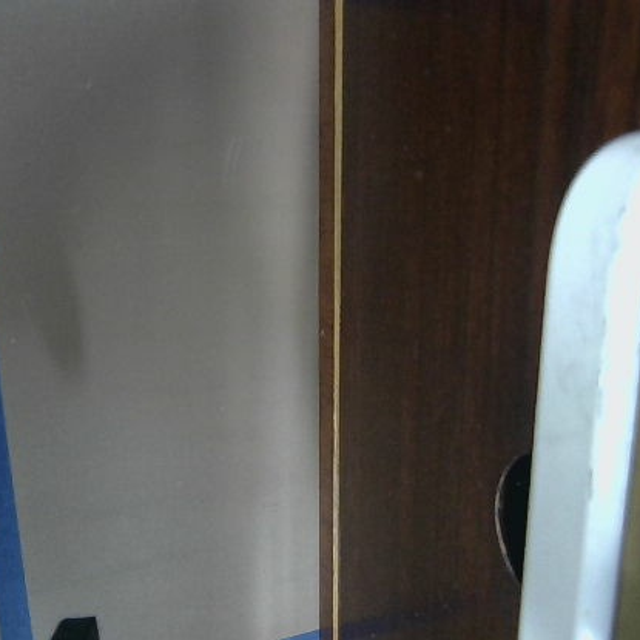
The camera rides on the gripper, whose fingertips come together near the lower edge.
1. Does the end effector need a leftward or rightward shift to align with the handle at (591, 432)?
right
